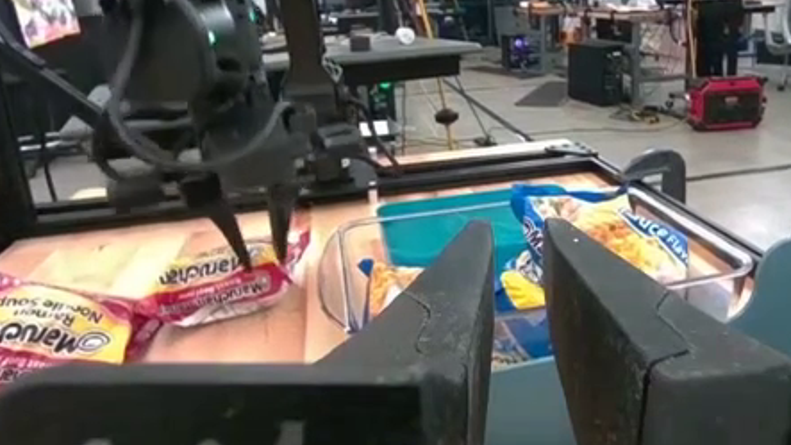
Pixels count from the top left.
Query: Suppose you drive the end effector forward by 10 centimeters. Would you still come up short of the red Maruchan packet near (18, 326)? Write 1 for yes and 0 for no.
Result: 1
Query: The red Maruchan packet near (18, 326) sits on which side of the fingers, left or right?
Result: Easy: left.
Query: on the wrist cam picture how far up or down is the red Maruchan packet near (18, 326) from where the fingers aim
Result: Around 19.2 centimeters down, I think.
